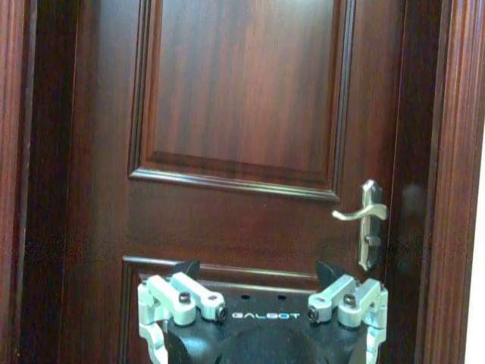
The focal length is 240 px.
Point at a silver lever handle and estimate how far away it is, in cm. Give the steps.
Position in the image: (377, 210)
Edge pixels: (332, 213), (387, 211)
Span in pixels = √((387 − 332)² + (213 − 211)²) = 55 px
True span ≈ 11.2 cm
Distance = focal length × true span / span in pixels = 240 × 11.2 / 55 = 48.9 cm
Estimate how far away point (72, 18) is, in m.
0.46
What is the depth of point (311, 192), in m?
0.51
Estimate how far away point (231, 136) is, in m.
0.50
